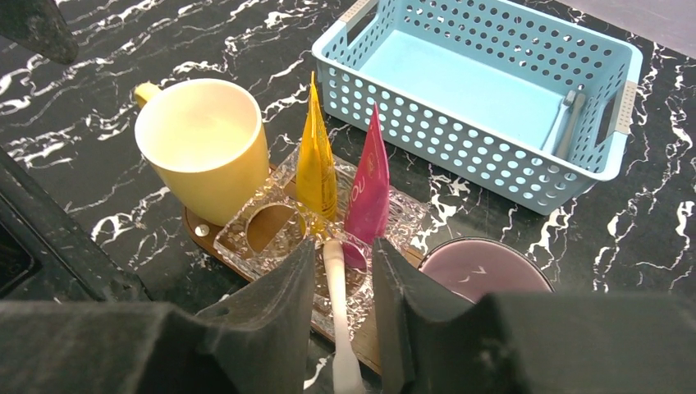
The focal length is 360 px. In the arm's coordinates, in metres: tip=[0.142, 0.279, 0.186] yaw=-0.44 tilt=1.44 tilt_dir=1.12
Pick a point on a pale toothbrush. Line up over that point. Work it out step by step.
Pale toothbrush: at (336, 287)
Going straight down, the gripper lands at: (341, 289)
Gap right in the image ≈ -0.003 m
Gap up in the image ≈ 0.001 m
Image right, in the arm's axes = (cos(yaw), sin(yaw)) = (cos(-0.44), sin(-0.44)) = (0.905, -0.426)
Image up, in the arm's axes = (-sin(yaw), cos(yaw)) = (0.426, 0.905)
Move = gap right * image right + gap up * image up = -0.003 * (0.905, -0.426) + 0.001 * (0.426, 0.905) = (-0.002, 0.002) m
Goal = tip + move = (0.142, 0.279) + (-0.002, 0.002) = (0.140, 0.281) m
Distance to move = sqrt((-0.002)^2 + 0.002^2) = 0.003 m
Lined up before the move (within 0.02 m)? 0.003 < 0.02, so yes
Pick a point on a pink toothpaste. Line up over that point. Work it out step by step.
Pink toothpaste: at (369, 189)
Going straight down, the gripper lands at: (341, 289)
Gap right in the image ≈ 0.015 m
Gap up in the image ≈ 0.041 m
Image right, in the arm's axes = (cos(yaw), sin(yaw)) = (cos(-0.44), sin(-0.44)) = (0.905, -0.426)
Image up, in the arm's axes = (-sin(yaw), cos(yaw)) = (0.426, 0.905)
Move = gap right * image right + gap up * image up = 0.015 * (0.905, -0.426) + 0.041 * (0.426, 0.905) = (0.031, 0.031) m
Goal = tip + move = (0.142, 0.279) + (0.031, 0.031) = (0.173, 0.310) m
Distance to move = sqrt(0.031^2 + 0.031^2) = 0.044 m
Lined up before the move (within 0.02 m)? 0.044 >= 0.02, so no
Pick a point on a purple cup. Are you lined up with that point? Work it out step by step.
Purple cup: at (483, 267)
Going straight down, the gripper lands at: (341, 289)
Gap right in the image ≈ 0.094 m
Gap up in the image ≈ 0.022 m
Image right, in the arm's axes = (cos(yaw), sin(yaw)) = (cos(-0.44), sin(-0.44)) = (0.905, -0.426)
Image up, in the arm's axes = (-sin(yaw), cos(yaw)) = (0.426, 0.905)
Move = gap right * image right + gap up * image up = 0.094 * (0.905, -0.426) + 0.022 * (0.426, 0.905) = (0.094, -0.020) m
Goal = tip + move = (0.142, 0.279) + (0.094, -0.020) = (0.236, 0.259) m
Distance to move = sqrt(0.094^2 + (-0.020)^2) = 0.096 m
Lined up (within 0.02 m)? 0.096 >= 0.02, so no
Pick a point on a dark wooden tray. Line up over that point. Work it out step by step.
Dark wooden tray: at (199, 230)
Going straight down, the gripper lands at: (341, 289)
Gap right in the image ≈ -0.119 m
Gap up in the image ≈ 0.080 m
Image right, in the arm's axes = (cos(yaw), sin(yaw)) = (cos(-0.44), sin(-0.44)) = (0.905, -0.426)
Image up, in the arm's axes = (-sin(yaw), cos(yaw)) = (0.426, 0.905)
Move = gap right * image right + gap up * image up = -0.119 * (0.905, -0.426) + 0.080 * (0.426, 0.905) = (-0.074, 0.123) m
Goal = tip + move = (0.142, 0.279) + (-0.074, 0.123) = (0.068, 0.402) m
Distance to move = sqrt((-0.074)^2 + 0.123^2) = 0.144 m
Lined up before the move (within 0.02 m)? 0.144 >= 0.02, so no
